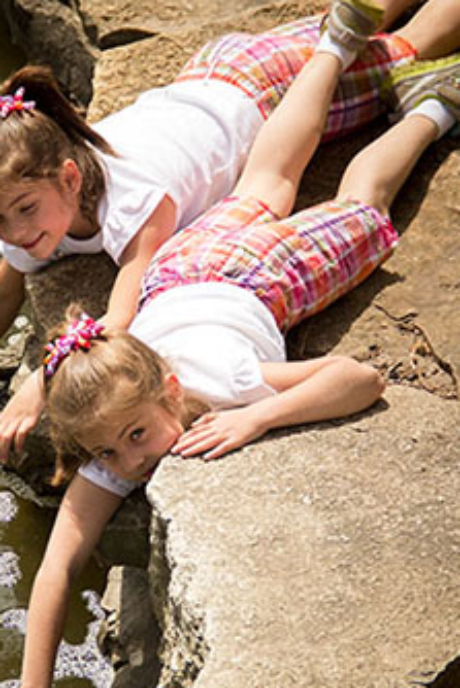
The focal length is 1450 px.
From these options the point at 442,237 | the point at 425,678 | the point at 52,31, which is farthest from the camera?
the point at 52,31

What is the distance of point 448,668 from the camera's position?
2587 millimetres

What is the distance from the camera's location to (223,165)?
152 inches

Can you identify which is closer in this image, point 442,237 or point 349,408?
point 349,408

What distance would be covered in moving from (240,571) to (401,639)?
0.35 meters

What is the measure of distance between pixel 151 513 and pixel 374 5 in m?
1.56

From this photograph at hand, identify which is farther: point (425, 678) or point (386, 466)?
point (386, 466)

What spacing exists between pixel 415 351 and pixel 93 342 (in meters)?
0.82

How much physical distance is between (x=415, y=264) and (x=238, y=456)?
91 centimetres

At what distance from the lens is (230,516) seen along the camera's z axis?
2.94m

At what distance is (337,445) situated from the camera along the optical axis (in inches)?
122

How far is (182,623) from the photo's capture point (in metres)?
2.81

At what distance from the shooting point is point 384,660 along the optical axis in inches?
103

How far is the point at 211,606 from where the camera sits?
9.04 ft

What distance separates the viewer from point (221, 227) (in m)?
3.63

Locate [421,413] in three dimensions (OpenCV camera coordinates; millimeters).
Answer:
(416, 151, 3178)

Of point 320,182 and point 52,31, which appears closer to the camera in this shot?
point 320,182

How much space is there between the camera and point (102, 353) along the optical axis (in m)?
3.09

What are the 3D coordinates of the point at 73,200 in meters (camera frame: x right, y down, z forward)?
(-0.39, -0.36, 3.62)

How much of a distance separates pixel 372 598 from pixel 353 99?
1.72 m

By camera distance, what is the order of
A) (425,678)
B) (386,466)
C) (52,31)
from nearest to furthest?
(425,678)
(386,466)
(52,31)

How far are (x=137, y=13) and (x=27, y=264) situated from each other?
3.85ft

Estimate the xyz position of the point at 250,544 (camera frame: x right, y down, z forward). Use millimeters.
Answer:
(41, 399, 2874)
